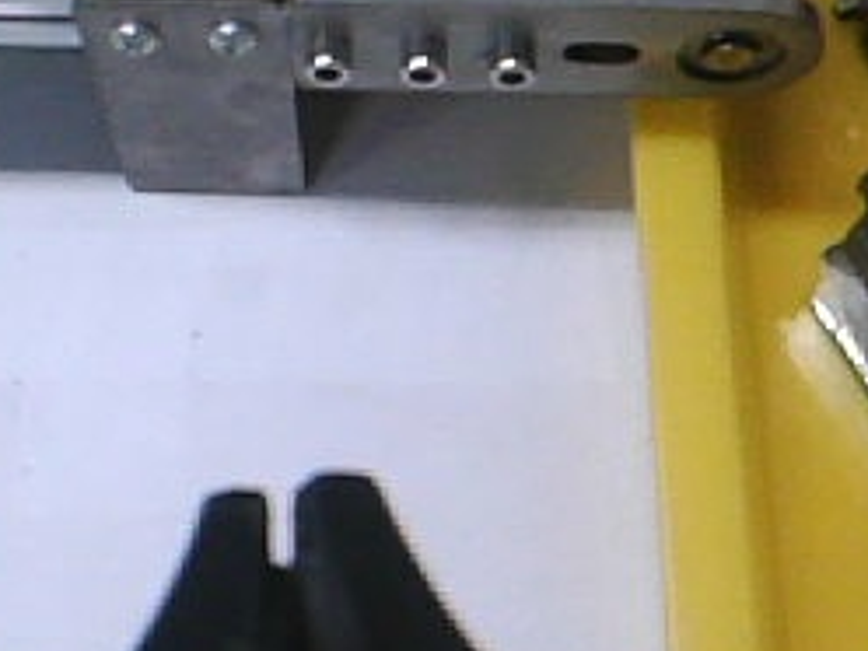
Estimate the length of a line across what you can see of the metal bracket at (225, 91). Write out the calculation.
Real size ~ 3.3 cm
Edges: (99, 91), (295, 91)
Size in pixels = 295 - 99 = 196 px
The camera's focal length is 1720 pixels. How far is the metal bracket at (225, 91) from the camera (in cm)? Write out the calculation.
Distance from the camera = focal length * real size / size in pixels = 1720 * 3.3 / 196 = 29.0 cm
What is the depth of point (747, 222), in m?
0.318
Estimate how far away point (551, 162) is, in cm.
32.7
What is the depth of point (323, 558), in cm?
10.0
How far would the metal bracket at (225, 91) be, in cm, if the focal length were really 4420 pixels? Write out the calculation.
Distance from the camera = focal length * real size / size in pixels = 4420 * 3.3 / 196 = 74.4 cm
